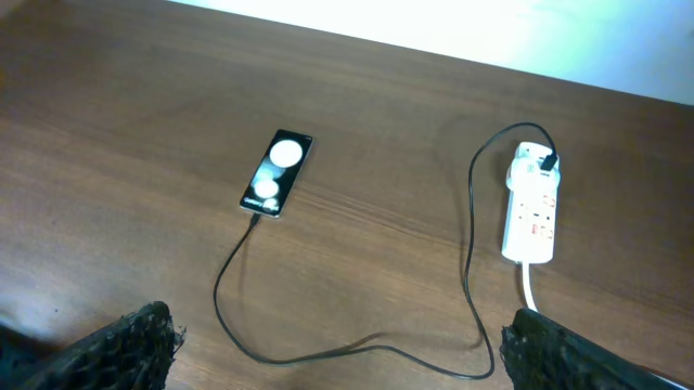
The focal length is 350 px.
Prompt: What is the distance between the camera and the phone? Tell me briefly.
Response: It's roughly 0.588 metres from the lens.

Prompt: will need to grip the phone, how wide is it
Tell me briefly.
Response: I'd put it at 0.067 metres.

